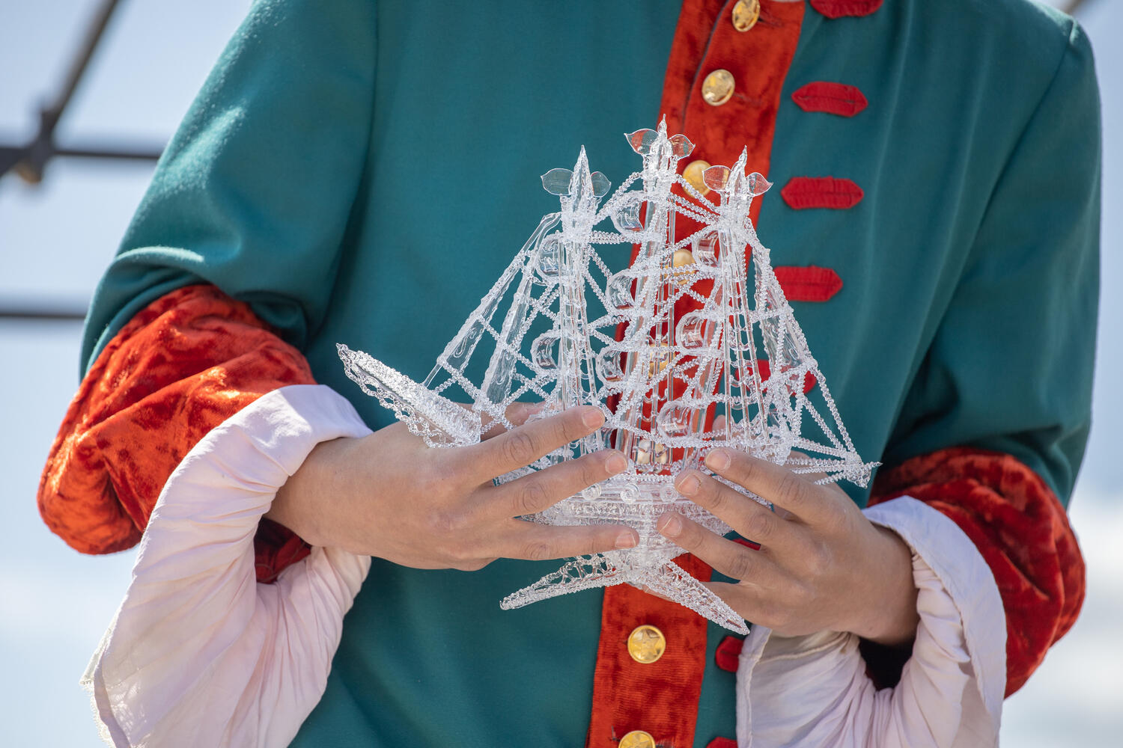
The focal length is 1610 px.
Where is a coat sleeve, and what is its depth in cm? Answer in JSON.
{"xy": [1017, 372], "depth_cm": 93.0}
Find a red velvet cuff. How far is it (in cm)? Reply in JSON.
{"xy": [162, 418], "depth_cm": 75.9}
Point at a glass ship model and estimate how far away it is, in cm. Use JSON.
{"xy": [635, 359], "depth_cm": 73.2}
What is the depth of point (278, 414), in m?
0.745
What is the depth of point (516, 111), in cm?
85.9
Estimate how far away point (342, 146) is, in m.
0.844
